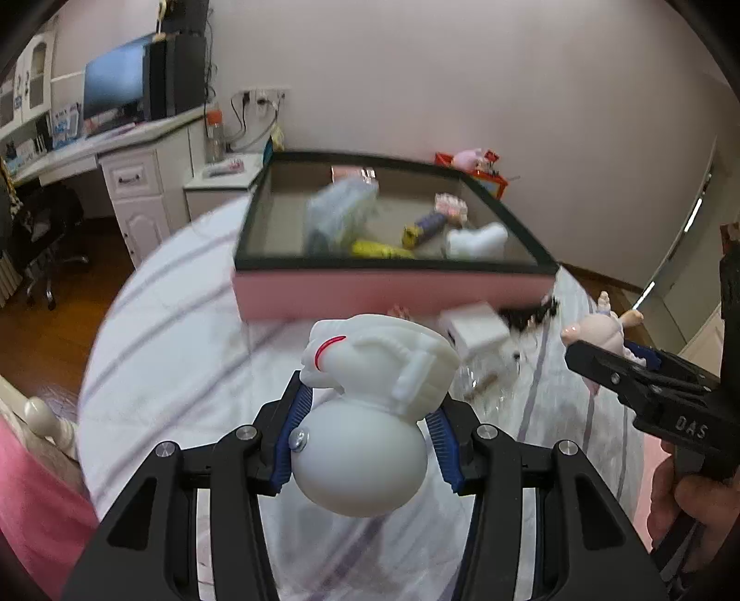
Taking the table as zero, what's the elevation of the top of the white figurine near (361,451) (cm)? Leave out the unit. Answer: 9.5
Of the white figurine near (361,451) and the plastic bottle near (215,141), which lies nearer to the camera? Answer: white figurine
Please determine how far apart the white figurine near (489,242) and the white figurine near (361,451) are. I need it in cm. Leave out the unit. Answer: 22.7
